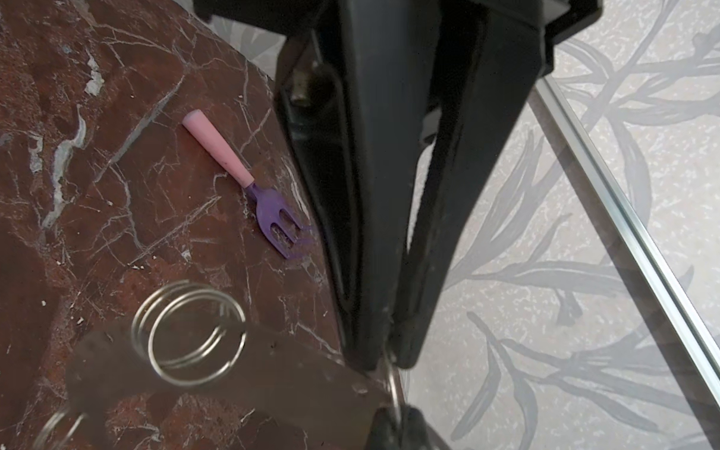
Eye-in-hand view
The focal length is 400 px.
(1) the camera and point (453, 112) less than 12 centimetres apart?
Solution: Yes
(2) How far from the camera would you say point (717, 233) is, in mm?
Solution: 470 millimetres
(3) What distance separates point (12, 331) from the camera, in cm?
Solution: 28.9 centimetres
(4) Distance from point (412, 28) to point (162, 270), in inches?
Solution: 14.7 inches
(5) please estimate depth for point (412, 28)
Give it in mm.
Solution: 78 millimetres
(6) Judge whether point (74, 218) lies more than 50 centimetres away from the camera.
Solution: No
